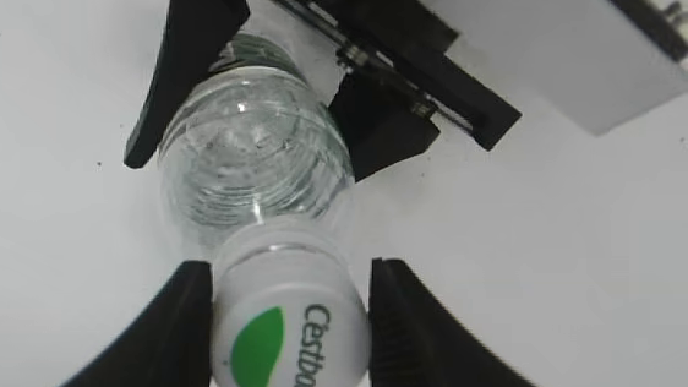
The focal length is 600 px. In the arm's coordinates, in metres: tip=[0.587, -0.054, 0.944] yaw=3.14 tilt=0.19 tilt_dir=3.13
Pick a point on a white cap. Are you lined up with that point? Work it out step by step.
White cap: pixel (288, 349)
Going straight down, the gripper lands at: (293, 309)
Gap right in the image ≈ -0.003 m
Gap up in the image ≈ -0.003 m
Image right, in the arm's axes = (cos(yaw), sin(yaw)) = (cos(3.14), sin(3.14)) = (-1.000, 0.002)
Image up, in the arm's axes = (-sin(yaw), cos(yaw)) = (-0.002, -1.000)
Move = gap right * image right + gap up * image up = -0.003 * (-1.000, 0.002) + (-0.003) * (-0.002, -1.000) = (0.003, 0.003) m
Goal = tip + move = (0.587, -0.054) + (0.003, 0.003) = (0.590, -0.051) m
Length of the move = sqrt(0.003^2 + 0.003^2) = 0.004 m
Lined up (within 0.02 m)? 0.004 < 0.02, so yes
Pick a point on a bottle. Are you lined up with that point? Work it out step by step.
Bottle: pixel (254, 157)
Going straight down, the gripper lands at: (293, 309)
Gap right in the image ≈ 0.002 m
Gap up in the image ≈ 0.007 m
Image right, in the arm's axes = (cos(yaw), sin(yaw)) = (cos(3.14), sin(3.14)) = (-1.000, 0.002)
Image up, in the arm's axes = (-sin(yaw), cos(yaw)) = (-0.002, -1.000)
Move = gap right * image right + gap up * image up = 0.002 * (-1.000, 0.002) + 0.007 * (-0.002, -1.000) = (-0.002, -0.007) m
Goal = tip + move = (0.587, -0.054) + (-0.002, -0.007) = (0.585, -0.061) m
Length of the move = sqrt((-0.002)^2 + (-0.007)^2) = 0.007 m
Lined up (within 0.02 m)? 0.007 < 0.02, so yes
